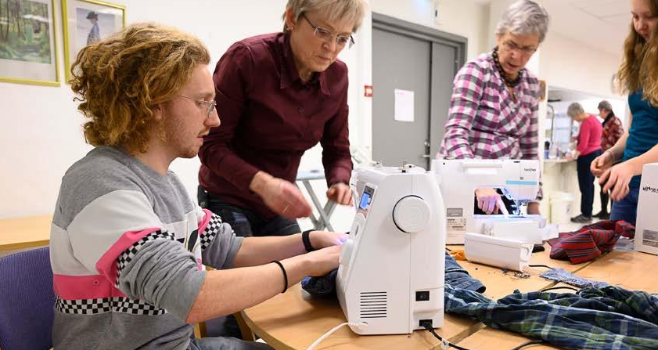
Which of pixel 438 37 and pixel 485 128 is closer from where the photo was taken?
pixel 485 128

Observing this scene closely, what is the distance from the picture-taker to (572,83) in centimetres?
705

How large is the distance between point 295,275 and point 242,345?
14.1 inches

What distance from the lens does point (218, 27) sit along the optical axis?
10.4ft

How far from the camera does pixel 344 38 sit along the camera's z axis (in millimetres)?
1446

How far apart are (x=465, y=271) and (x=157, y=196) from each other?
30.2 inches

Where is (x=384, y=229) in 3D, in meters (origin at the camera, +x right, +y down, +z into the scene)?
(0.11, 0.11, 0.91)

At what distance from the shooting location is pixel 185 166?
3.06m

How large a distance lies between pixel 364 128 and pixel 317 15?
269 cm

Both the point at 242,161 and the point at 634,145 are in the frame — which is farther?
the point at 634,145

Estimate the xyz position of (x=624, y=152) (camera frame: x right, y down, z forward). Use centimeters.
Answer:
(123, -9, 186)

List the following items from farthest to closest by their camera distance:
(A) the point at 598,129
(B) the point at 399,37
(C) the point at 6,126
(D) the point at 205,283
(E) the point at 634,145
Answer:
(A) the point at 598,129, (B) the point at 399,37, (C) the point at 6,126, (E) the point at 634,145, (D) the point at 205,283

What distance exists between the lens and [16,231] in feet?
7.17

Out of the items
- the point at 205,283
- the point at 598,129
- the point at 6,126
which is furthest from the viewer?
the point at 598,129

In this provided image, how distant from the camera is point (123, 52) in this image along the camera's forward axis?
3.14 feet

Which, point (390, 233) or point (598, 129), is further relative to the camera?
point (598, 129)

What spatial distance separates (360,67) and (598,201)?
239 inches

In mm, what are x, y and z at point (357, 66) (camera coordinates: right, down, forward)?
(246, -937, 3992)

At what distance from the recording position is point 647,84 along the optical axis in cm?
163

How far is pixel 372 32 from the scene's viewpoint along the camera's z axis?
4.24m

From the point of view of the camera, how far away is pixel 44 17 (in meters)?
2.53

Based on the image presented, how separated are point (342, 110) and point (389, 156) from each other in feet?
9.55

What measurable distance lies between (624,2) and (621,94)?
13.7 ft
